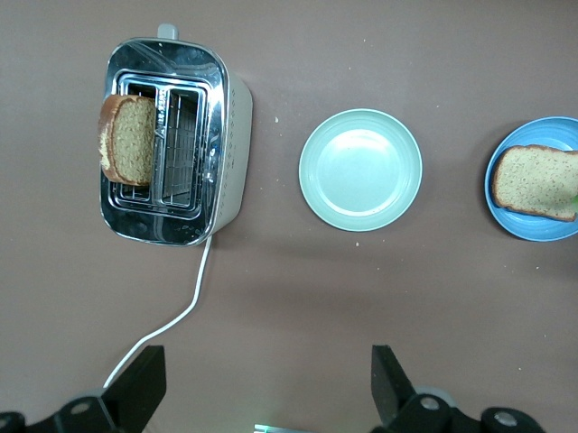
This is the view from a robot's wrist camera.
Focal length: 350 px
How far away does the spot at pixel (132, 199) sit from the point where this was shot? Roughly is fine. 44 cm
Looking at this photo, what's the depth of the spot at pixel (271, 92)? Roughly is fine. 58 cm
Camera-wise, the spot at pixel (16, 417) or the spot at pixel (321, 313), which is closer? the spot at pixel (16, 417)
Give the depth of the spot at pixel (408, 22) relative to the camera. Roughly is fine. 55 cm
Find the distance between the spot at pixel (425, 186) and the camera. Roughly is fine. 59 cm
Quick one: depth of the spot at pixel (377, 99)? Roughly is fine. 57 cm
